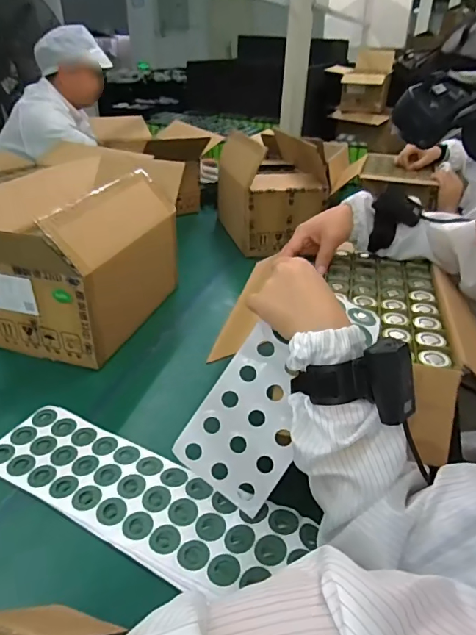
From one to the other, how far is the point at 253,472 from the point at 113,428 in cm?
22.1

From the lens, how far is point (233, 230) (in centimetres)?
110.3

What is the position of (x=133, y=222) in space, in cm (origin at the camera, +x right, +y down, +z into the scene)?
(-16.9, -15.4, 73.2)

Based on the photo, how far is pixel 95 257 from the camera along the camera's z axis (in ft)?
2.072

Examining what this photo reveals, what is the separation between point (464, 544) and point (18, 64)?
252.0 cm

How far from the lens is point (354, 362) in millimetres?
394

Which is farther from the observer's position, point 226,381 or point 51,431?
point 51,431

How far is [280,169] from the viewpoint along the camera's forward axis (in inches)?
46.94

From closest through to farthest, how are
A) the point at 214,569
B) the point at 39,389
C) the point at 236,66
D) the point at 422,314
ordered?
the point at 214,569 → the point at 422,314 → the point at 39,389 → the point at 236,66

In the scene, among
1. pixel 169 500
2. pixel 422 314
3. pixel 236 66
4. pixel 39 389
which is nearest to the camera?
pixel 169 500

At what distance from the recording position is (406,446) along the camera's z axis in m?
0.402

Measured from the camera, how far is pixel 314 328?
1.317 feet

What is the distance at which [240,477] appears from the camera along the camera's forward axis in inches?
18.64

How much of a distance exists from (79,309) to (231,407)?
0.935 ft

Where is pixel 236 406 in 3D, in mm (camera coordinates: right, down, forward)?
(-2, 93, 477)

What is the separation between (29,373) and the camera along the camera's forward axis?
0.695 meters

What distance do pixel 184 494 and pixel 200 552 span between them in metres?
0.067

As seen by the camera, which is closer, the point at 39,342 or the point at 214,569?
the point at 214,569

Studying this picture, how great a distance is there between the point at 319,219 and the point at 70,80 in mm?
1258

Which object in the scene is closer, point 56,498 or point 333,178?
point 56,498

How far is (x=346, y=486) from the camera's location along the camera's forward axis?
38.7cm

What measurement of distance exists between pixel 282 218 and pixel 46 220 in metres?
0.566

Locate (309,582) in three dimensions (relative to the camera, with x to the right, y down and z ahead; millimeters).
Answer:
(35, 128, 220)
